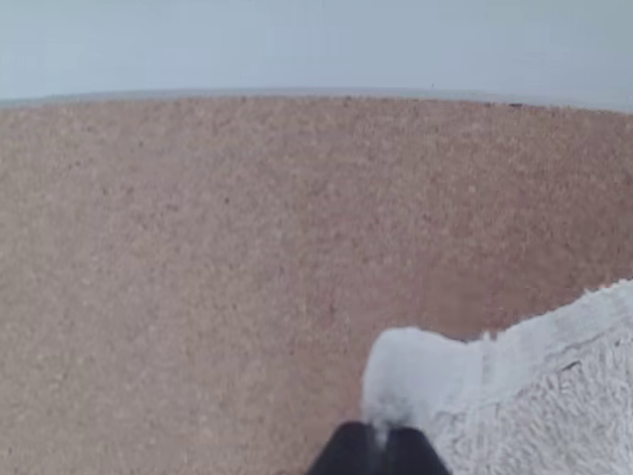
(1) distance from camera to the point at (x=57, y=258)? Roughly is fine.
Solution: about 20 cm
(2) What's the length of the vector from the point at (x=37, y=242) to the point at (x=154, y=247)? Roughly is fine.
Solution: about 4 cm
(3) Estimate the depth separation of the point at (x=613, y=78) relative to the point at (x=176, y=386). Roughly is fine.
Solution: about 3 cm
